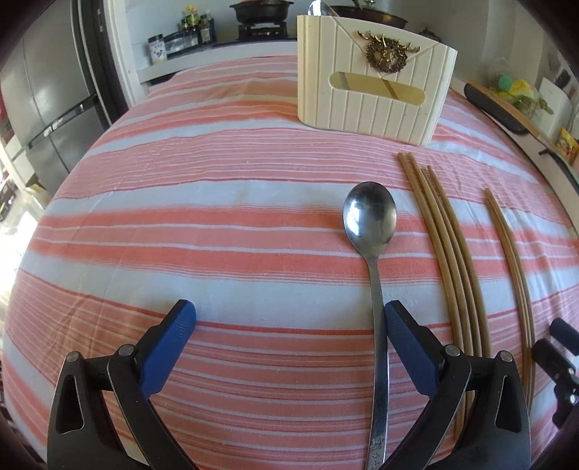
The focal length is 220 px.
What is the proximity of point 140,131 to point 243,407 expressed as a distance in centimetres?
33.5

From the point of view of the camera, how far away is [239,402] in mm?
83

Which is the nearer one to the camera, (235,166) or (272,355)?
(272,355)

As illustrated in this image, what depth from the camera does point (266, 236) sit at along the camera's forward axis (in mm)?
136

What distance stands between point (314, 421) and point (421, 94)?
10.42 inches

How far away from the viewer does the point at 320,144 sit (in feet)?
0.634

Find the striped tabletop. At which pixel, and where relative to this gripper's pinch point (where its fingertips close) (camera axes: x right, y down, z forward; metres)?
[180,173], offset (-0.094, -0.092, 0.044)

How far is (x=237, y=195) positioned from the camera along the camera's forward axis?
15.7 cm

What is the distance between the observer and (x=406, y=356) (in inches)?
2.97

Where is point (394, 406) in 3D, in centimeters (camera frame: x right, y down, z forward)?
(5.2, 8.2, 7.7)

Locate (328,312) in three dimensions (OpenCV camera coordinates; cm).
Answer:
(2.1, 3.7, 10.9)

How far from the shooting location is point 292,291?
0.116 meters

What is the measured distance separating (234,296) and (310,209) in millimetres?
75

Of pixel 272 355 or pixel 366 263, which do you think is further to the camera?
pixel 366 263

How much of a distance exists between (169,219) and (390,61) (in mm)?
228

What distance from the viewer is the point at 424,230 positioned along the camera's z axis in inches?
5.41

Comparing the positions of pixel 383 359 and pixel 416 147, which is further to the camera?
pixel 416 147

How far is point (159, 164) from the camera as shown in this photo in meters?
0.186
